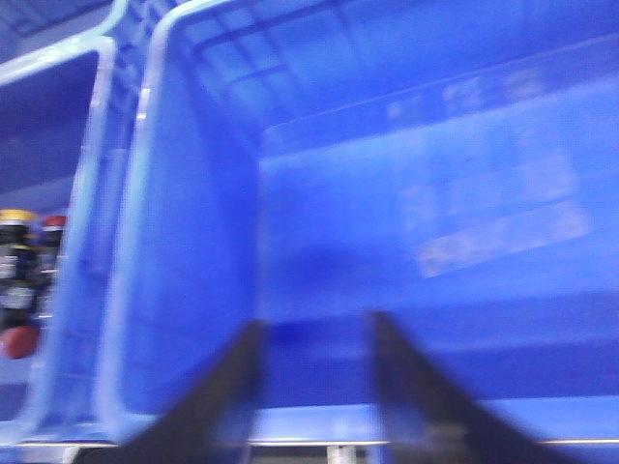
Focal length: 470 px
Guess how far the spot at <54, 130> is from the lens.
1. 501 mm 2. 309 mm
1. 501 mm

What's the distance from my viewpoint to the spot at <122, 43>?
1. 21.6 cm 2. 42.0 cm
2. 42.0 cm

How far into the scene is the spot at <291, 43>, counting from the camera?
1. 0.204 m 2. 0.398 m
2. 0.398 m

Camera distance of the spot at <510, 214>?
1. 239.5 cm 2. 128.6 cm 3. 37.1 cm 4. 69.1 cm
3. 37.1 cm

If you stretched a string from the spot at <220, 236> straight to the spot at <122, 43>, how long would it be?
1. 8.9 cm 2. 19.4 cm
2. 19.4 cm

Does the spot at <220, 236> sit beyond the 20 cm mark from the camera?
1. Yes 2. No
1. Yes

